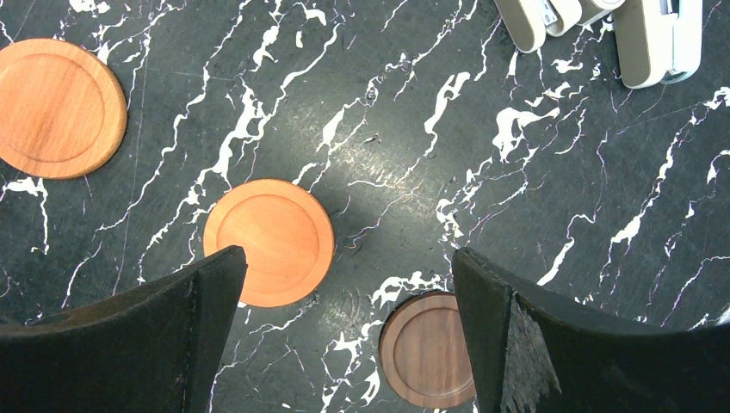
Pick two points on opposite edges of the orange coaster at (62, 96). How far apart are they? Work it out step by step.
Physical size ≈ 8.8 cm
Edges: (63, 41), (63, 177)
Apparent size = 177 - 41 = 136 px
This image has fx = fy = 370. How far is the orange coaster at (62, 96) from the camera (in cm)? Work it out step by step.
Distance from the camera = focal length × physical size / apparent size = 370 × 8.8 / 136 = 23.9 cm
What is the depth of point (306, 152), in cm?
26.4
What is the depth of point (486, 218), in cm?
27.9
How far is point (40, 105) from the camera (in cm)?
24.1
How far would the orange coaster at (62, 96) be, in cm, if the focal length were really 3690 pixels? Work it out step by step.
Distance from the camera = focal length × physical size / apparent size = 3690 × 8.8 / 136 = 238.8 cm
